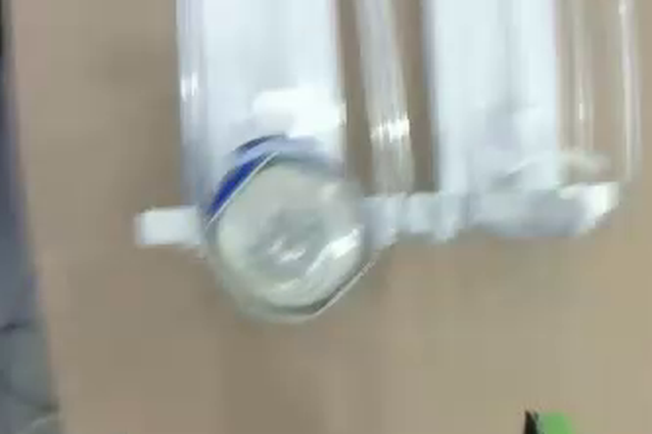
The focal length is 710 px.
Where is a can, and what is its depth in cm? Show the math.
Pixel: (286, 233)
Opposite edges: (226, 285), (344, 168)
Size in the image = √((344 − 226)² + (285 − 168)²) = 166 px
True size ≈ 5.1 cm
Distance = focal length × true size / size in the image = 710 × 5.1 / 166 = 21.8 cm
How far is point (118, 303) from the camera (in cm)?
35.8
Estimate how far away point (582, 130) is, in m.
0.359
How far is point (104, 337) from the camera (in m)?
0.361
